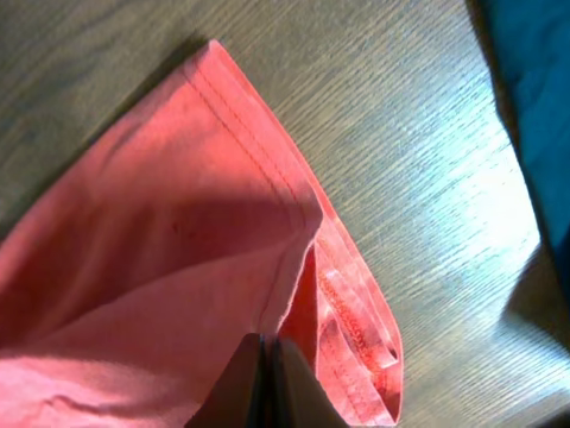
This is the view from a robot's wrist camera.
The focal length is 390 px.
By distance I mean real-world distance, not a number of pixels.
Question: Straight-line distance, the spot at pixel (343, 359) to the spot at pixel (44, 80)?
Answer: 20.4cm

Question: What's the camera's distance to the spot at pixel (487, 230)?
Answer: 19.7cm

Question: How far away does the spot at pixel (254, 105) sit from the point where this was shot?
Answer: 17.5cm

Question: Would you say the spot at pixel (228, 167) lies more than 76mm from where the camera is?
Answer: yes

